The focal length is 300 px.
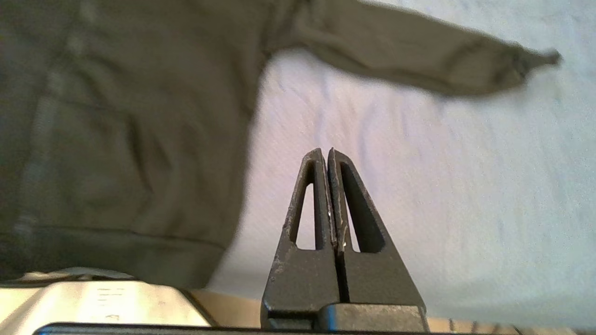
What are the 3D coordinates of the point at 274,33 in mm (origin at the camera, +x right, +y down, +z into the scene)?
(-41, -218, 480)

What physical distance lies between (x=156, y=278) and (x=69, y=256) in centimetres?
9.9

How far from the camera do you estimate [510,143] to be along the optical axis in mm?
440

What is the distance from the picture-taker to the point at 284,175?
399 mm

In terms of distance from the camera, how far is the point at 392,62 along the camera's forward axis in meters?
0.467

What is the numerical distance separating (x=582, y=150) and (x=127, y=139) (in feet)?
2.127

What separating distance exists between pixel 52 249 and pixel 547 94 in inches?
28.61

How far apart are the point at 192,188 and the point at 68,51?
282 mm

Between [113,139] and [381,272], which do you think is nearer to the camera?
[381,272]

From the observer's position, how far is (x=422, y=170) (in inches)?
16.27

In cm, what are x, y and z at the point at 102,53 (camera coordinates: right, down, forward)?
(-28.8, -16.8, 43.4)

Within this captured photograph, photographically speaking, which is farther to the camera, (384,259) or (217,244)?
(217,244)

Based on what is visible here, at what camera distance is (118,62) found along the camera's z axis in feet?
1.419

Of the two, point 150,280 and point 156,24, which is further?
point 156,24

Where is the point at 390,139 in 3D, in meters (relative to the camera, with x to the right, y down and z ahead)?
(0.129, -0.042, 0.428)

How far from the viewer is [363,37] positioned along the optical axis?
1.596 feet

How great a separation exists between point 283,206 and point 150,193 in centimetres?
16.1

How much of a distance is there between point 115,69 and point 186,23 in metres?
0.130

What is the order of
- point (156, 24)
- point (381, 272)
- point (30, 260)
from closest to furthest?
point (381, 272)
point (30, 260)
point (156, 24)

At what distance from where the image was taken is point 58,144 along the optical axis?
1.208 ft

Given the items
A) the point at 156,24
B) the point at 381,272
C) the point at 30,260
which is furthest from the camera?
the point at 156,24

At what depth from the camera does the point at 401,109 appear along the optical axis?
17.63 inches

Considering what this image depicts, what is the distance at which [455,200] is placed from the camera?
40.3cm
